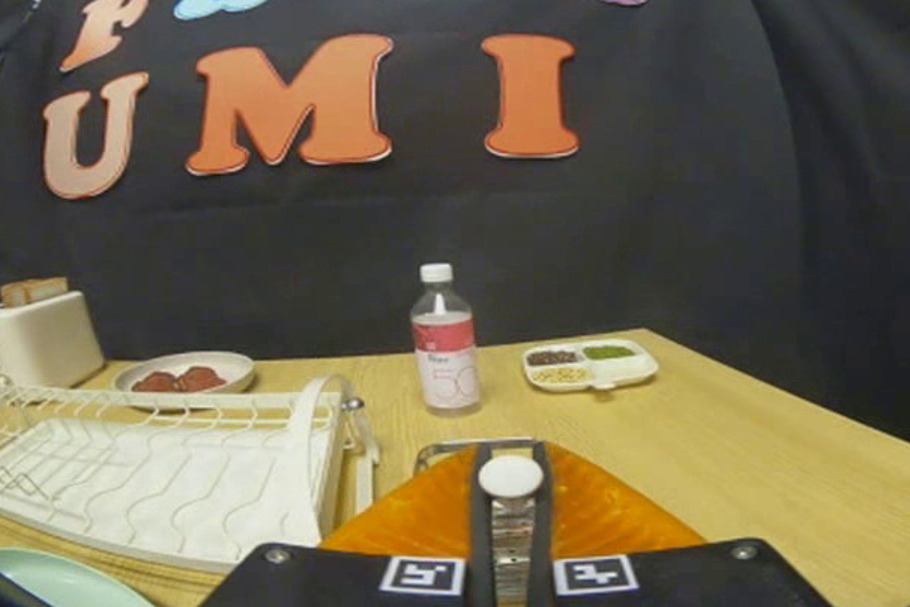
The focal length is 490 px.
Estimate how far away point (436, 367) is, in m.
0.469
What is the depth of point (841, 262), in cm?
76.6
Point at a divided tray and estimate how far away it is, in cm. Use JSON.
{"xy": [590, 364], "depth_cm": 57.6}
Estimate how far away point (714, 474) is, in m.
0.331
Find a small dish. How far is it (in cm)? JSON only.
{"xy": [185, 374], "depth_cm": 56.3}
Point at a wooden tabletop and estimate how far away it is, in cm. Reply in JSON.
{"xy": [801, 471], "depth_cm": 31.5}
